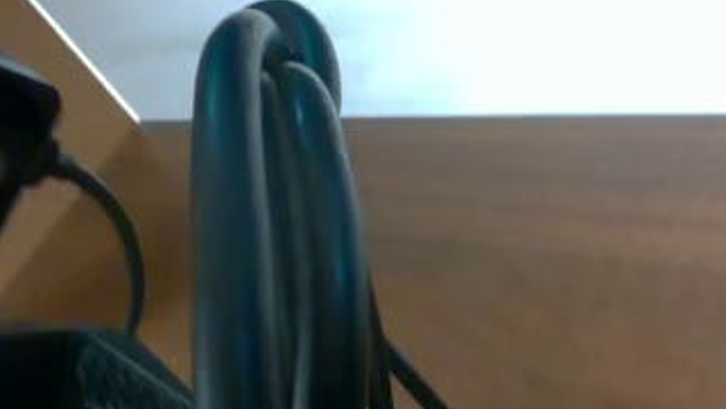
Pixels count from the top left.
Comparing the spot at pixel (584, 32) with the spot at pixel (505, 387), the nearer to the camera is the spot at pixel (505, 387).
In this image, the depth of the spot at pixel (421, 355) is roughly 58.1 cm.
Going straight from the spot at pixel (496, 240) to the spot at pixel (381, 91) covers 24.0 cm.
The distance between the camera and the spot at pixel (163, 138) comes out to 104.2 cm.
The camera is separated from the spot at pixel (381, 91) by 78.9 cm.
In this image, the depth of the spot at pixel (555, 150) is roughly 66.5 cm.
The distance from the spot at pixel (584, 32) to the spot at pixel (505, 387) is 29.1 cm.
